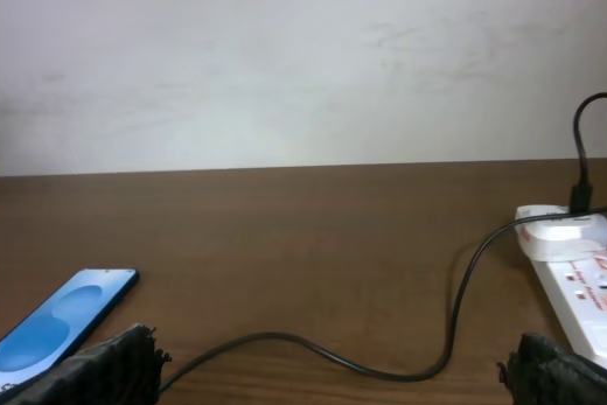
Quick check: fingertips to the strip at pixel column 598, row 297, along the approach axis, how far?
[A] 105 mm
[B] 169 mm
[C] 270 mm
[D] 66 mm
B
gripper has to go right for the strip at pixel column 598, row 297?
[A] Yes
[B] No
A
